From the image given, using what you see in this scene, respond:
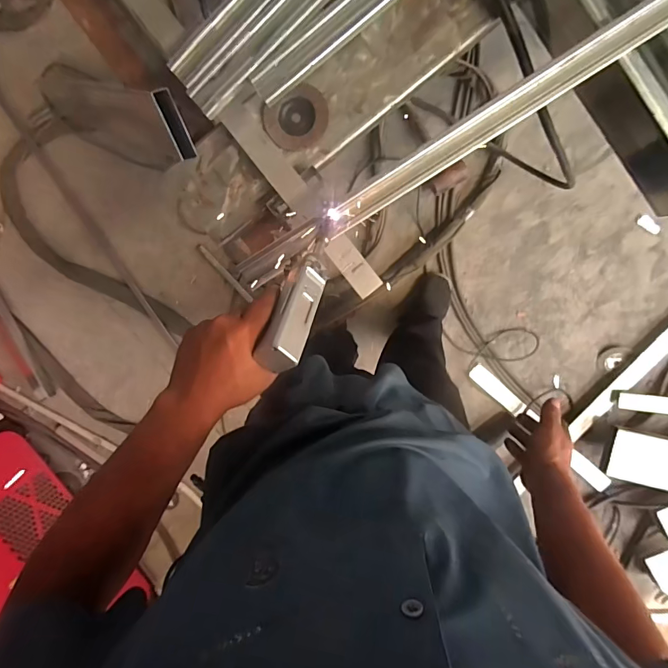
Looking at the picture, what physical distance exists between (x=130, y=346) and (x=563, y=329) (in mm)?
1471

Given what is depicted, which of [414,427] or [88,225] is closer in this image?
[414,427]

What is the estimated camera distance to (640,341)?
1.429 metres

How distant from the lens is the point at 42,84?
48.86 inches

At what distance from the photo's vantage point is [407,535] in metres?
0.285

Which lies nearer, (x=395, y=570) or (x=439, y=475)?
(x=395, y=570)

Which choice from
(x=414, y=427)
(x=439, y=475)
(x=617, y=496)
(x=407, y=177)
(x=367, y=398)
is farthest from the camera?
(x=617, y=496)

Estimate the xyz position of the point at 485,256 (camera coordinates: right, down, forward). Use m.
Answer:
(0.474, -0.250, 1.362)

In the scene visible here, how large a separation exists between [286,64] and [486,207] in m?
0.969

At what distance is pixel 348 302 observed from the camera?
1.316 metres

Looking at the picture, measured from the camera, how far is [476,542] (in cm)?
31.3

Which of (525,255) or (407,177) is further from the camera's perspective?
(525,255)

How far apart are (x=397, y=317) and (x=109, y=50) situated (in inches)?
38.63

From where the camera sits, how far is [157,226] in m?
1.349

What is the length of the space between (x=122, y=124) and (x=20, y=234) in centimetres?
51.3

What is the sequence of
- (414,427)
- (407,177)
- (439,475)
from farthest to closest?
(407,177) > (414,427) > (439,475)

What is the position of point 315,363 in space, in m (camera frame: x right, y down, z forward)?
(-0.026, 0.037, 0.553)

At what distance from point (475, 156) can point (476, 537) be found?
4.009ft

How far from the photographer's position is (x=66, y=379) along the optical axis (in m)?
1.442

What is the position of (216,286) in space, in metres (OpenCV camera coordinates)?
(-0.391, -0.159, 1.372)

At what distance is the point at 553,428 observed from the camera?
614 millimetres

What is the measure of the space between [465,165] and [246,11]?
88.3 centimetres

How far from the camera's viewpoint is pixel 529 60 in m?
0.635
